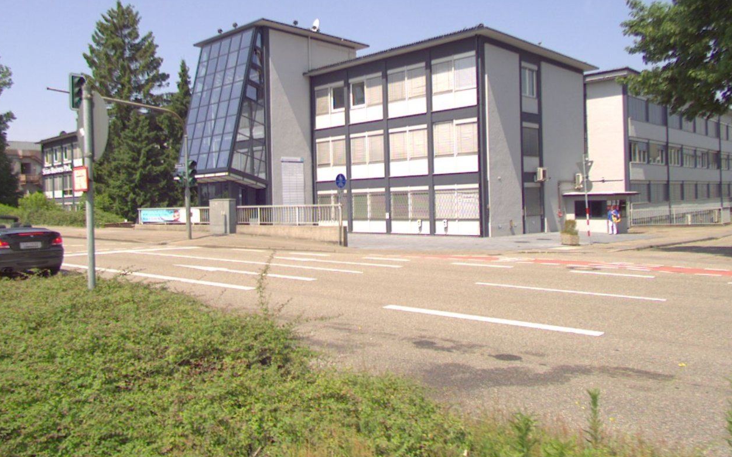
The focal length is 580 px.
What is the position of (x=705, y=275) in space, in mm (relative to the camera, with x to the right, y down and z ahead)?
(7500, 993, 13632)

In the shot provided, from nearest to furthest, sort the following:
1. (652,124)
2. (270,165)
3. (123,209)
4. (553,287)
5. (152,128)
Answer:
(553,287) < (270,165) < (123,209) < (152,128) < (652,124)

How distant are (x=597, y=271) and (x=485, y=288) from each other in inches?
176

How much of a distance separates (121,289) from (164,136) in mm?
39174

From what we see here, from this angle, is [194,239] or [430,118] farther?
[430,118]

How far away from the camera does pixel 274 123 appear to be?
37.7 meters

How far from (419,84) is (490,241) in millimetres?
10156

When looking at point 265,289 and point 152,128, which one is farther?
point 152,128

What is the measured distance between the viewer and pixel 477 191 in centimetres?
3215

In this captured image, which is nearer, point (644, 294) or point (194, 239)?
point (644, 294)

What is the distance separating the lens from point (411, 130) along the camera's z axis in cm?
3465

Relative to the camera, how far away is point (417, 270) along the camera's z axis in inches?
562

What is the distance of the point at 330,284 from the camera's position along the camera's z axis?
37.6 ft

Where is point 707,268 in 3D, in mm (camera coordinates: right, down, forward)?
(8670, 962, 15664)

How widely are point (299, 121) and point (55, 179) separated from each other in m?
47.4

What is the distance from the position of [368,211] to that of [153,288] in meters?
26.6

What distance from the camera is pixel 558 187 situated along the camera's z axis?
3837 centimetres

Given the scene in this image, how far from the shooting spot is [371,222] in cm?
3718

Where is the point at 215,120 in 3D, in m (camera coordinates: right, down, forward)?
(-10.90, -7.60, 41.39)

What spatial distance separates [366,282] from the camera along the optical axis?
38.9ft

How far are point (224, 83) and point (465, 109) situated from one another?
16132 millimetres

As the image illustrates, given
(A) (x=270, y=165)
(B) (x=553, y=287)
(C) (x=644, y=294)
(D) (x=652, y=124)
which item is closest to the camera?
(C) (x=644, y=294)

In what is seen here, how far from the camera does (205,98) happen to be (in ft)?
135
